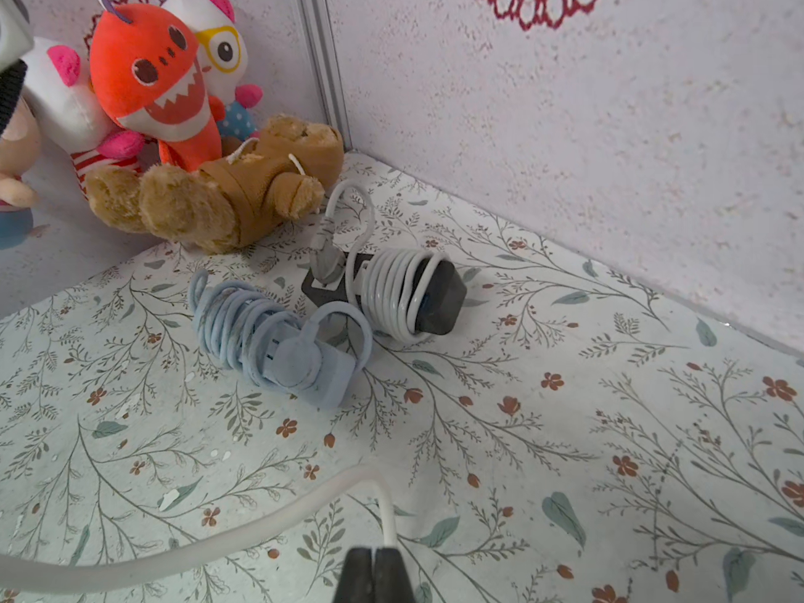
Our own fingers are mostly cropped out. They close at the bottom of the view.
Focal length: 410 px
To center on the light blue strip near x=274, y=348, the arm must translate left.
To center on the black strip near x=402, y=293, the arm must translate right.
In this image, the depth of the light blue strip near x=274, y=348 is roughly 34.2 centimetres.
